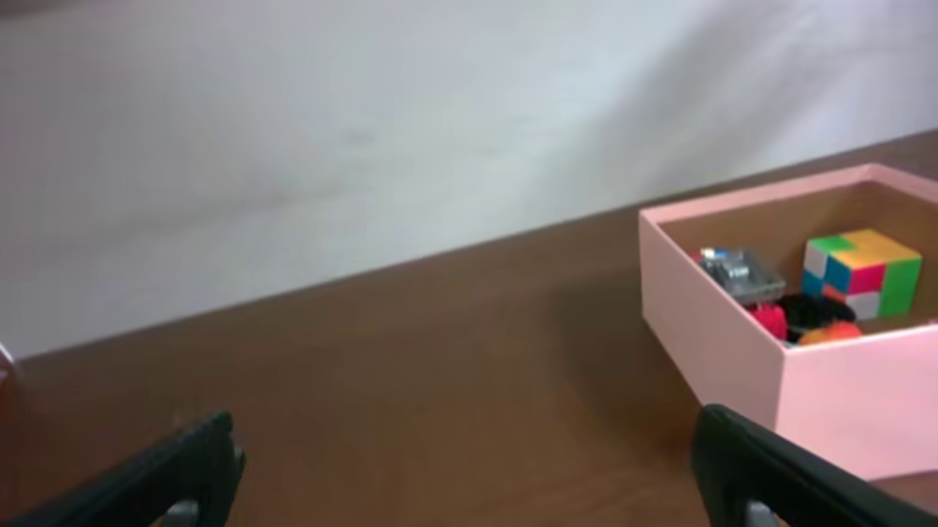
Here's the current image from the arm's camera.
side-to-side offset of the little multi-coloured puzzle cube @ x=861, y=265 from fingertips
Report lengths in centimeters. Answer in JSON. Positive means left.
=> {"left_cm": -28.4}
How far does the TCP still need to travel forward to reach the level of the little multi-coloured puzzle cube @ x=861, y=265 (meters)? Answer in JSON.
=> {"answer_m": 0.238}
